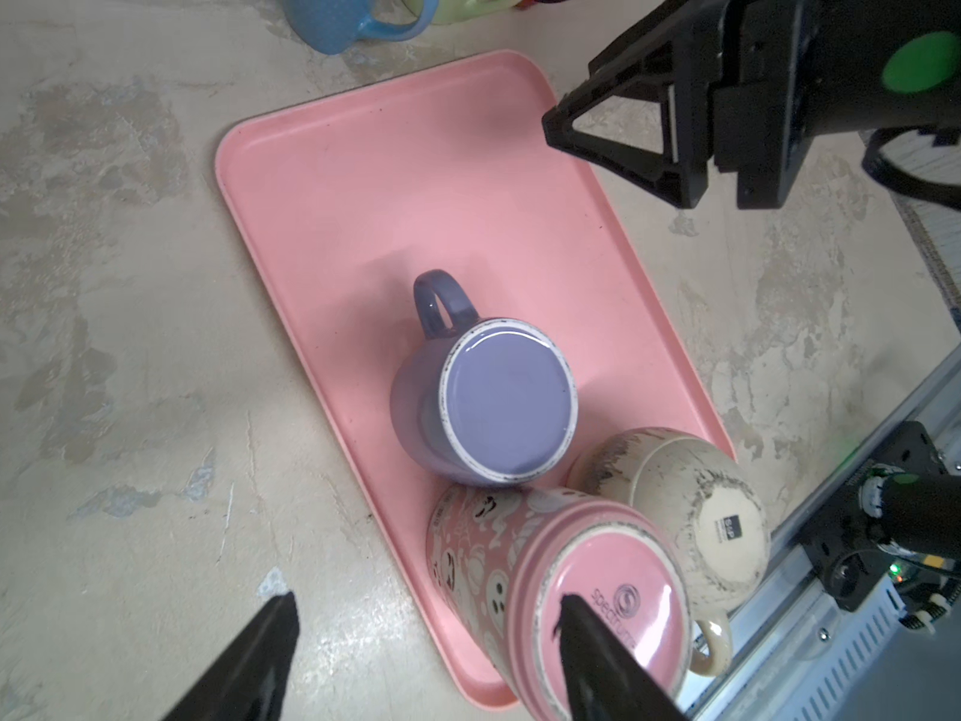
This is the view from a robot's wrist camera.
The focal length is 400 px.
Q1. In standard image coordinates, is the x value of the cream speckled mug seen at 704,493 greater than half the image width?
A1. Yes.

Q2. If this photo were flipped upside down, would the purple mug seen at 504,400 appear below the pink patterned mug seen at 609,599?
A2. Yes.

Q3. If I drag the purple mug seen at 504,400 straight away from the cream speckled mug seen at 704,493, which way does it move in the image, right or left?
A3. Left.

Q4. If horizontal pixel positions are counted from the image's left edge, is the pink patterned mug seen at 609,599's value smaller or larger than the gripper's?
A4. Larger.

